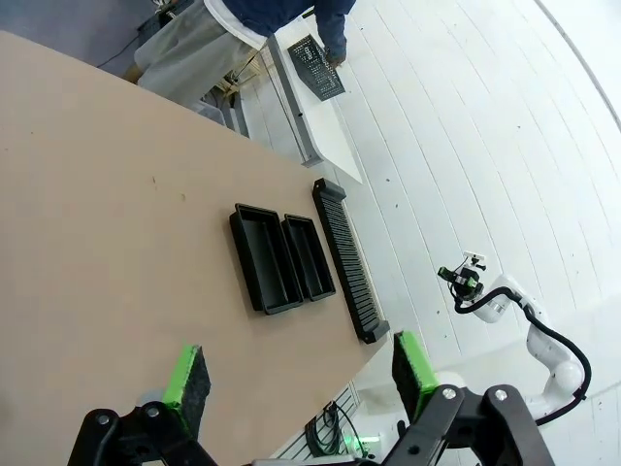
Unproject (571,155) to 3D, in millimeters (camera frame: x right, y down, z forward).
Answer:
(1489, -465, 1562)

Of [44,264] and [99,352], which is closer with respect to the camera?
[44,264]

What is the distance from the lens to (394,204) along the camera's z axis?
206.4 cm

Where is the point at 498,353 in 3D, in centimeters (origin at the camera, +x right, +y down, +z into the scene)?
(106.9, 65.8, 171.0)

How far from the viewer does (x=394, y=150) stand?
207.8cm

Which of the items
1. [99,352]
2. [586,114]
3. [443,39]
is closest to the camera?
[99,352]

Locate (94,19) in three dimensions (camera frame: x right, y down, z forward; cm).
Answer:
(-127.8, -129.4, 151.0)

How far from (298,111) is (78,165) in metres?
1.099

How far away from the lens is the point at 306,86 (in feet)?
4.960

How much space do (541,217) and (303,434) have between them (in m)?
1.674

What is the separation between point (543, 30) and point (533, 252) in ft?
4.763

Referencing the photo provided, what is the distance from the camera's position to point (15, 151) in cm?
26.1

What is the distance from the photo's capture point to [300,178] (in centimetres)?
94.9

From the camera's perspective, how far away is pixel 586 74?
1.492 m

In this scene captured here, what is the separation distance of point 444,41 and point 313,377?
2205 mm

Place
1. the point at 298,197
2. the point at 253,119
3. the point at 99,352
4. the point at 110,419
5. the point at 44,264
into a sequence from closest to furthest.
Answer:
the point at 110,419
the point at 44,264
the point at 99,352
the point at 298,197
the point at 253,119

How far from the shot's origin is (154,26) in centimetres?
180.1

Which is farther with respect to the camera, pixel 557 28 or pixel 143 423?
pixel 557 28

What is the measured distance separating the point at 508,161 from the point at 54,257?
2065mm

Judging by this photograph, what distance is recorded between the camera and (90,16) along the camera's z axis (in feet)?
4.839

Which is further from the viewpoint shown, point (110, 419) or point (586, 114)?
point (586, 114)

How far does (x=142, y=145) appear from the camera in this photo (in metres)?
0.448

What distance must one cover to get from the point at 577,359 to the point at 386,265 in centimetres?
142.9
